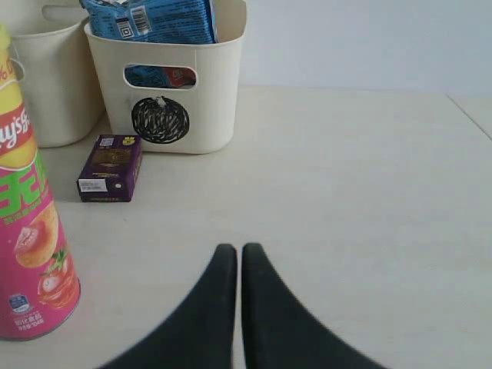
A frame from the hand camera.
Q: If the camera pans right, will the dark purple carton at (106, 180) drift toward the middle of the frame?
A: No
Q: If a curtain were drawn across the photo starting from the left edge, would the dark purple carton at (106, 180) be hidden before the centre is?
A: Yes
